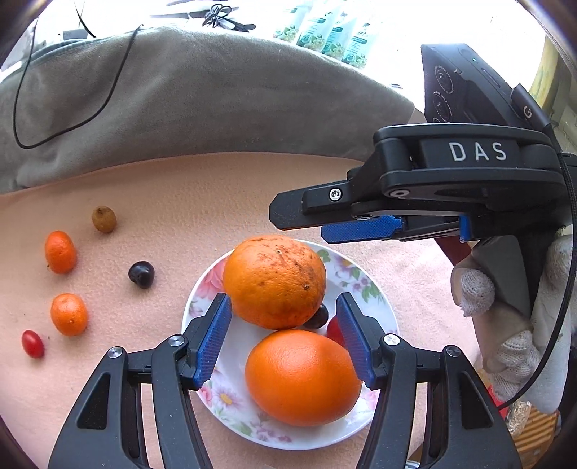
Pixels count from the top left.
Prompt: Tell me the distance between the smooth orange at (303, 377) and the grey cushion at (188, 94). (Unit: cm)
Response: 27.9

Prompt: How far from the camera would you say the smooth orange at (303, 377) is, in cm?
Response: 10.1

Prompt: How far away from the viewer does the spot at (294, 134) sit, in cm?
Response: 32.1

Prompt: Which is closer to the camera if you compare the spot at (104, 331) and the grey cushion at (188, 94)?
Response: spot at (104, 331)

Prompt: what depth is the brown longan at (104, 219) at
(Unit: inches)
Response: 6.6

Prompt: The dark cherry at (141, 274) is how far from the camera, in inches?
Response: 6.2

